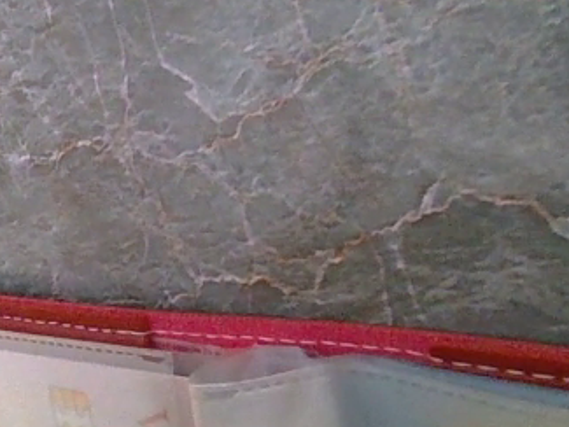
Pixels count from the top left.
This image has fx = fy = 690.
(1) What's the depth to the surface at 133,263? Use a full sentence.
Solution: The photo places the surface at 133,263 at a depth of 10.9 centimeters.
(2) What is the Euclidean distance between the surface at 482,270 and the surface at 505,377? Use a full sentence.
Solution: Measured point to point, the surface at 482,270 and the surface at 505,377 are 1.3 centimeters apart.
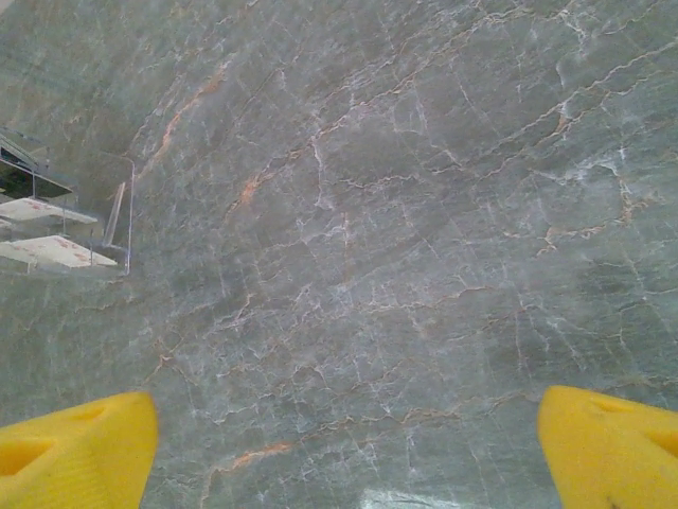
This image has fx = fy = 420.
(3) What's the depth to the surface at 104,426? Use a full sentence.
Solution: The photo places the surface at 104,426 at a depth of 7.6 centimeters.
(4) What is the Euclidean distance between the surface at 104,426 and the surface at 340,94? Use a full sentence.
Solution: Measured point to point, the surface at 104,426 and the surface at 340,94 are 22.2 centimeters apart.
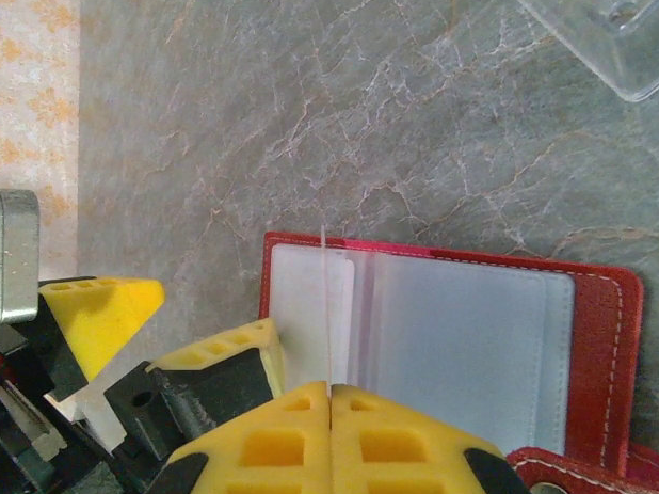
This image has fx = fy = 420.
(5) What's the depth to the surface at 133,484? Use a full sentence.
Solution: The photo places the surface at 133,484 at a depth of 13.6 centimeters.
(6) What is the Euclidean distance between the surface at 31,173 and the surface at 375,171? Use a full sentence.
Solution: Measured point to point, the surface at 31,173 and the surface at 375,171 are 62.4 centimeters apart.
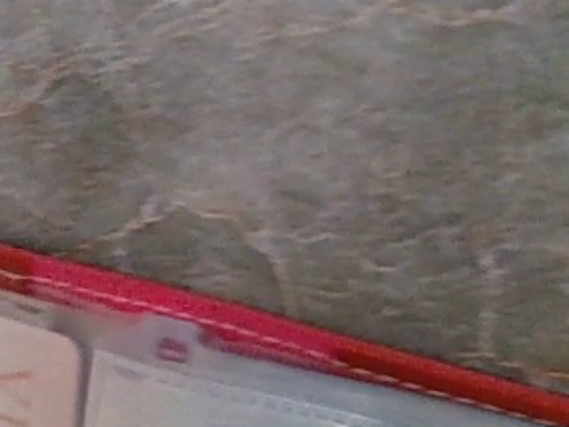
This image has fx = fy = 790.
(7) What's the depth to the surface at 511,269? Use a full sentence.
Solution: The photo places the surface at 511,269 at a depth of 9.0 centimeters.
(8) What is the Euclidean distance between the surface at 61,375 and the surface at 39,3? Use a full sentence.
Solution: Measured point to point, the surface at 61,375 and the surface at 39,3 are 5.0 centimeters apart.
